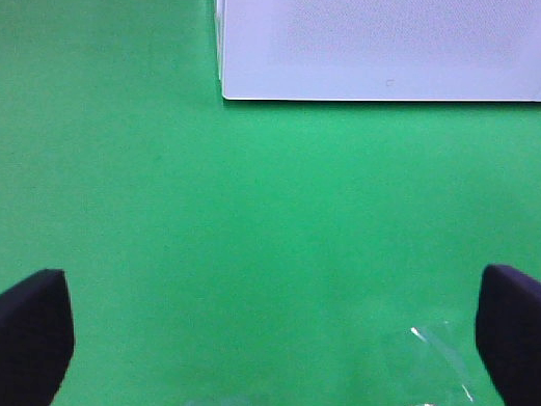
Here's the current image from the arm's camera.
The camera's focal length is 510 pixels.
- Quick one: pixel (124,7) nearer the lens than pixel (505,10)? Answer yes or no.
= No
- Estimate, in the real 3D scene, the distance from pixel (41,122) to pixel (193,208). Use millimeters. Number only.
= 171
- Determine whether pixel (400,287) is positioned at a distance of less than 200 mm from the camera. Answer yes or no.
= No
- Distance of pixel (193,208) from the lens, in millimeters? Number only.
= 420
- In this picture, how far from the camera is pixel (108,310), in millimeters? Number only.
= 365
